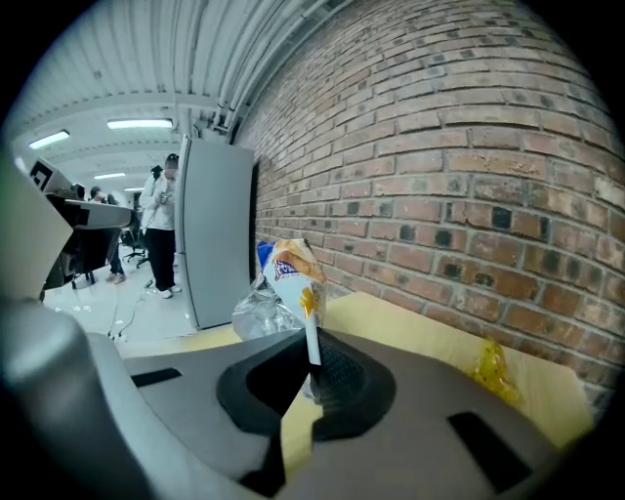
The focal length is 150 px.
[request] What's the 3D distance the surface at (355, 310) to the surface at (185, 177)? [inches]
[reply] About 48.9 in.
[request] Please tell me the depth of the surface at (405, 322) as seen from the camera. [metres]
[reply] About 0.276 m.
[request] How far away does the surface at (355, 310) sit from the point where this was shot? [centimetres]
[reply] About 32.7 cm.
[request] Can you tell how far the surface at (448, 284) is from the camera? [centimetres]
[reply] About 25.3 cm.
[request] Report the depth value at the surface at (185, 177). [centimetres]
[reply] About 74.8 cm.
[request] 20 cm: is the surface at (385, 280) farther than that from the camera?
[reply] Yep.
